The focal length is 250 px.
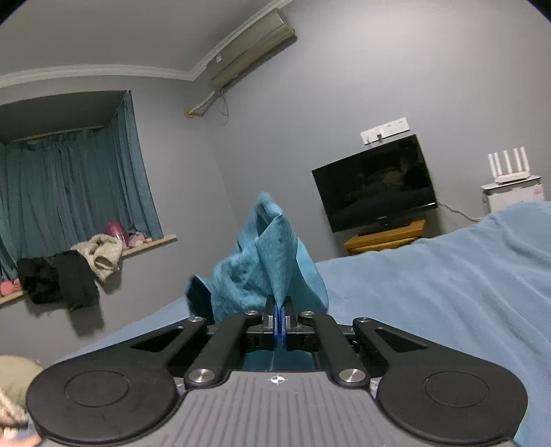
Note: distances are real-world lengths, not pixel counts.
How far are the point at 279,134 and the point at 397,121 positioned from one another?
1.099m

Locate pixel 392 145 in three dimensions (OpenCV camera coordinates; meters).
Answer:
(0.751, -0.631, 1.495)

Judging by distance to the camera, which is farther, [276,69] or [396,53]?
[276,69]

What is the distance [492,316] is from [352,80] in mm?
1991

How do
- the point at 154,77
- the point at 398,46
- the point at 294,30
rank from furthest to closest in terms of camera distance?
the point at 154,77 > the point at 294,30 > the point at 398,46

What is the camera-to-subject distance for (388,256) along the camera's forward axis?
30.38 inches

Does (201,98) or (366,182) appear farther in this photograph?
(201,98)

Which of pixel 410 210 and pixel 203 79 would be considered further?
pixel 203 79

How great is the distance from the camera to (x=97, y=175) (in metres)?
2.172

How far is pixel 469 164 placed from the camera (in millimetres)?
1334

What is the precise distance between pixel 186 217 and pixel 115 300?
1.109 metres

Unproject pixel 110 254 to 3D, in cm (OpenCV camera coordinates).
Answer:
(-140.6, 10.1, 186.2)

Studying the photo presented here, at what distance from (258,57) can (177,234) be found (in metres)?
1.993

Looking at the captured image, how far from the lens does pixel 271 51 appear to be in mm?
2057

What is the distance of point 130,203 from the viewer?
2281 millimetres

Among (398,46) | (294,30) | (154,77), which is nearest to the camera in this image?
(398,46)

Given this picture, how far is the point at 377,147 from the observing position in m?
1.565

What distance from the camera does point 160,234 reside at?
7.623ft

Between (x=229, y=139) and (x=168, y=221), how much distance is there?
3.683 ft

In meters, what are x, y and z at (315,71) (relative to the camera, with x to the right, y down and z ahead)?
(0.324, -1.469, 1.865)

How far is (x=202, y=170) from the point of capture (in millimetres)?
2781

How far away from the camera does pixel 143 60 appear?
218.3cm

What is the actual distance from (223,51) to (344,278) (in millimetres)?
2957
